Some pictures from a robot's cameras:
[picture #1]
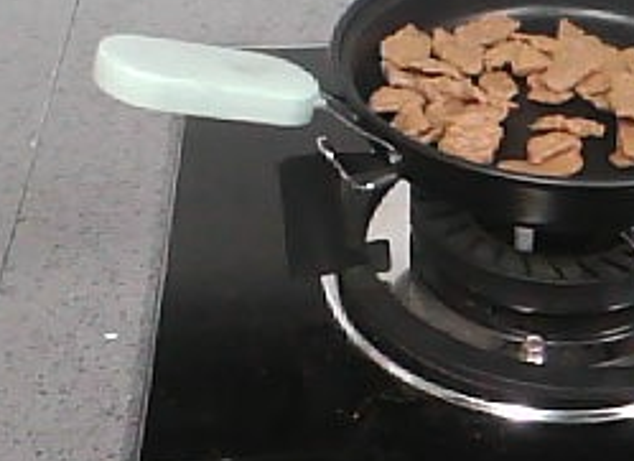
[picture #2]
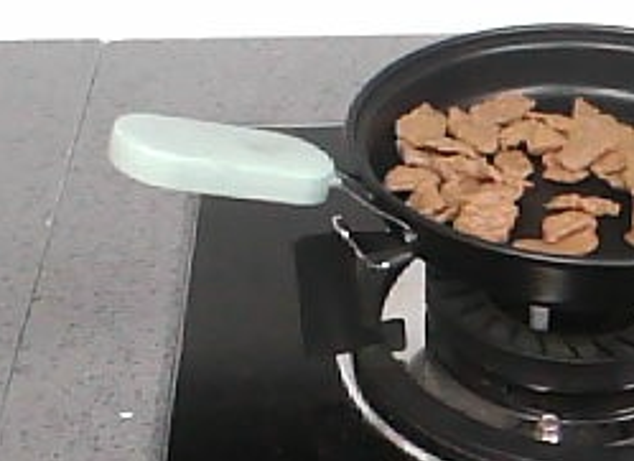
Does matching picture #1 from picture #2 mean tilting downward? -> yes
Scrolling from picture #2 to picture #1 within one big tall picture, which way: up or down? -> down
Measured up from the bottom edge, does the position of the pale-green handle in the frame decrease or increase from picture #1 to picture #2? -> decrease
